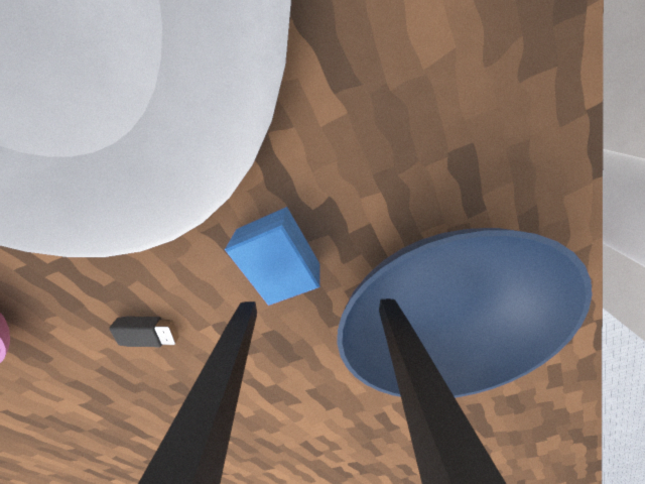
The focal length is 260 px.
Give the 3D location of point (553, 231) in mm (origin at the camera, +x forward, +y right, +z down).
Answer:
(158, 140, -6)

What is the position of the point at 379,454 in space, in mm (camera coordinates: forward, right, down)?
(321, 70, 261)

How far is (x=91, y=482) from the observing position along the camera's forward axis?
35.9cm

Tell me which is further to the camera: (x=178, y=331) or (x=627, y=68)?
(x=627, y=68)

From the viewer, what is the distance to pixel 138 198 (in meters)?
0.131

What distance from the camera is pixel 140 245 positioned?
0.458ft

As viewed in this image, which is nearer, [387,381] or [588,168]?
[588,168]

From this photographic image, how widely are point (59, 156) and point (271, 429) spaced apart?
0.984 ft

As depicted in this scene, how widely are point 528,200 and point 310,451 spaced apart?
0.347 meters

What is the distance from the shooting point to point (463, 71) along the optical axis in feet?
0.377

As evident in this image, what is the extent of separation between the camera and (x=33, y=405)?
0.255 metres

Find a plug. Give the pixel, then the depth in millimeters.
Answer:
(143, 331), 183 millimeters

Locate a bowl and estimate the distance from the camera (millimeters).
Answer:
(470, 308), 186 millimeters

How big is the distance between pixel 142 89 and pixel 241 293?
0.410 feet

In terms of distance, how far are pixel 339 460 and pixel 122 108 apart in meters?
0.411

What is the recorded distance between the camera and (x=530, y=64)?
114 mm

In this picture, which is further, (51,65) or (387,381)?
(387,381)

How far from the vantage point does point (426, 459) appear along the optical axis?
0.258ft

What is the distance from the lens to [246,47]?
0.098 metres

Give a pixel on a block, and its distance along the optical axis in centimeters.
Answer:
(275, 257), 13.6 centimeters
